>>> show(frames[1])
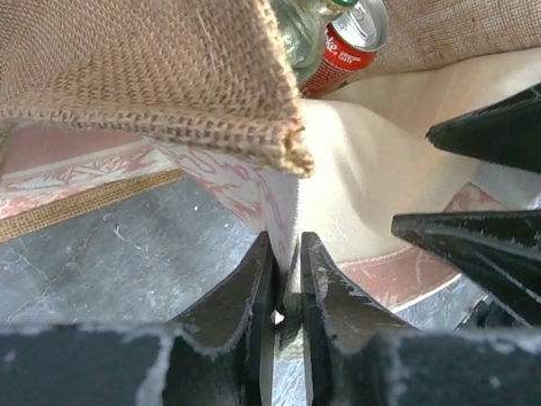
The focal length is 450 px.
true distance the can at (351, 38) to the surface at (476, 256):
158 millimetres
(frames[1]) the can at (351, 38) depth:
264 millimetres
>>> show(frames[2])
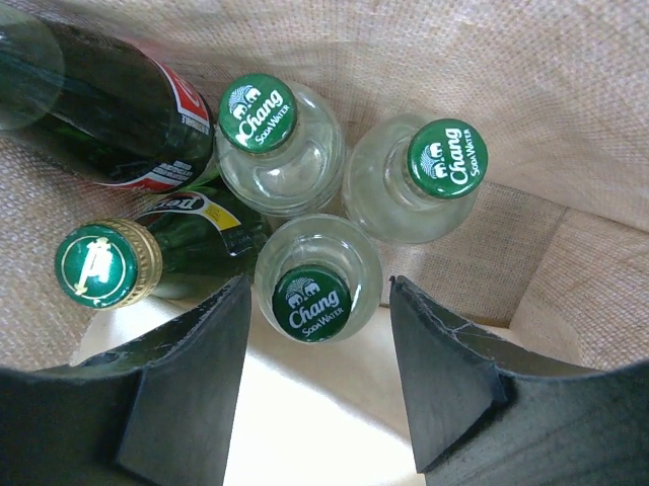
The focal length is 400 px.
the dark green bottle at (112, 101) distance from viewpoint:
126 millimetres
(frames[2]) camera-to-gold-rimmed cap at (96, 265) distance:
113 millimetres
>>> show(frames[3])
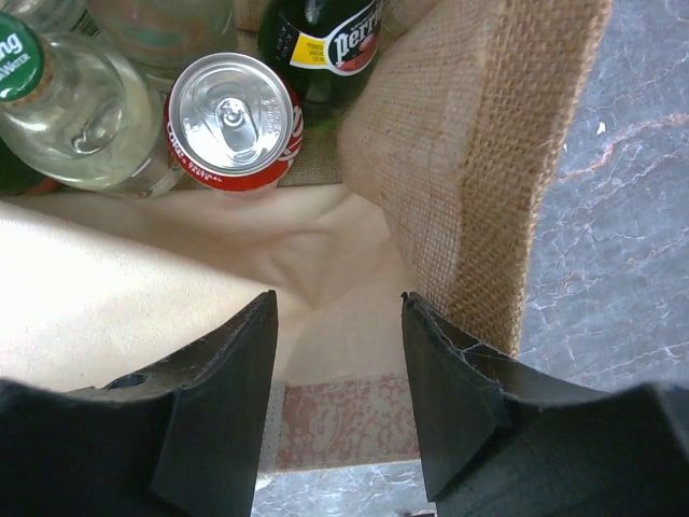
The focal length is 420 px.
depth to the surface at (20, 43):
126 millimetres
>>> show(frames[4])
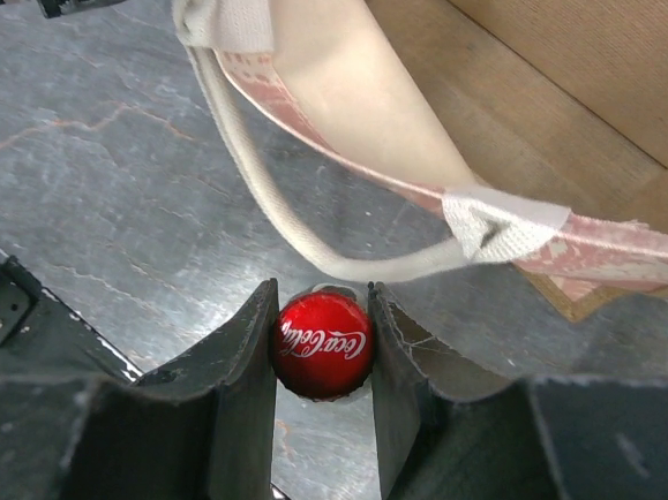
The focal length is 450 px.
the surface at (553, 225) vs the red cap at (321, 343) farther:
the surface at (553, 225)
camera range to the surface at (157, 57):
410 millimetres
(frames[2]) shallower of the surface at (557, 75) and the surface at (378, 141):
the surface at (557, 75)
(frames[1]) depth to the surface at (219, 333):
77 millimetres
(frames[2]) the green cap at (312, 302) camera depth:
131 millimetres
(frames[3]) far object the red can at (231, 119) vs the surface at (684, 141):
the surface at (684, 141)
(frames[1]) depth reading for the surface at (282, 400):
328 millimetres
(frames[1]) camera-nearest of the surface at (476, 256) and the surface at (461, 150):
the surface at (476, 256)
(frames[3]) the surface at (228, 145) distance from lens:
191 millimetres
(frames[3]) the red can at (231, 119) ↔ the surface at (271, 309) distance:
100 millimetres
